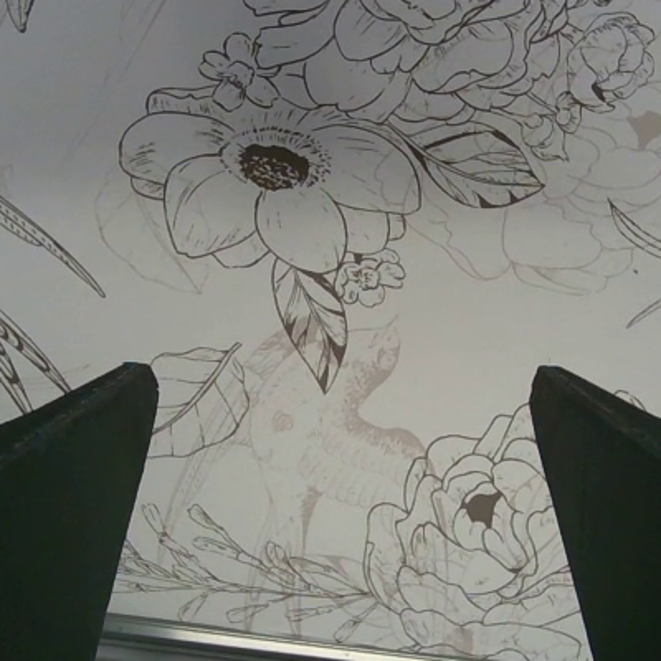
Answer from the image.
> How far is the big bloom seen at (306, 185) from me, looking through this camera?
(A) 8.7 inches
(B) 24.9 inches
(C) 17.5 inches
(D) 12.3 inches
A
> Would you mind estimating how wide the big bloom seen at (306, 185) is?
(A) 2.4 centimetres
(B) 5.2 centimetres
B
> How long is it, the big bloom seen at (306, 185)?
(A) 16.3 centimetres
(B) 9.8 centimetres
B
